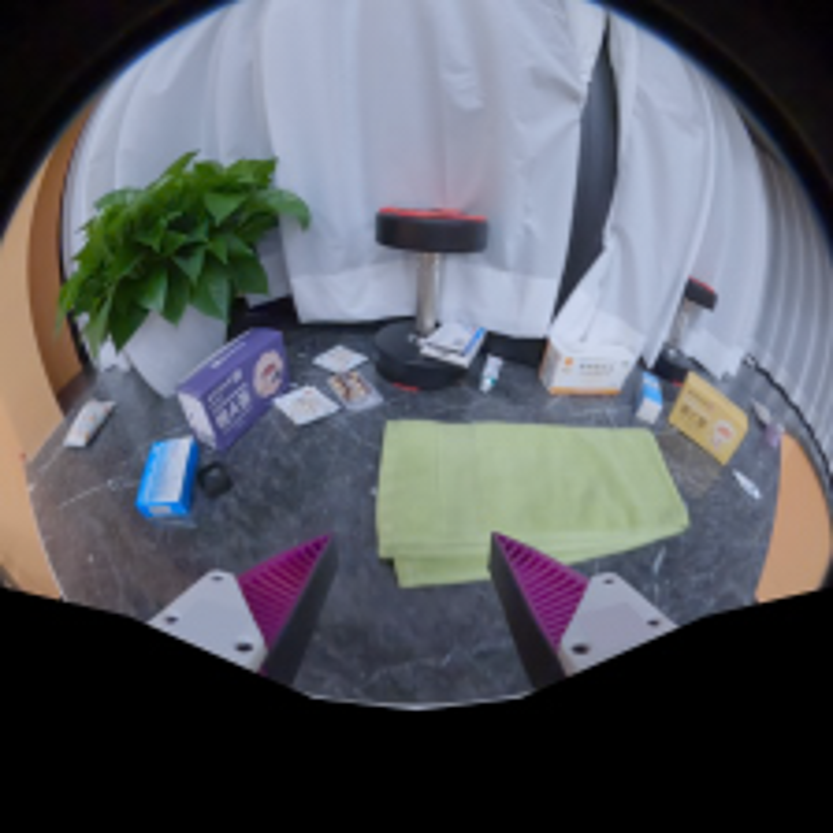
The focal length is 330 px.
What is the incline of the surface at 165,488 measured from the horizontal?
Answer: Around 1°
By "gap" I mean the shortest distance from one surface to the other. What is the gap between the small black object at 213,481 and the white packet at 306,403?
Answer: Around 0.124 metres
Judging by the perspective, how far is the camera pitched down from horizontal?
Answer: Around 40°
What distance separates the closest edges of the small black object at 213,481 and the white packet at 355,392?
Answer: Around 0.199 metres
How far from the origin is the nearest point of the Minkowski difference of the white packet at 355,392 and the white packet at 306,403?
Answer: Around 0.019 metres
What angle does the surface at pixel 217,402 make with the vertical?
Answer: Around 3°
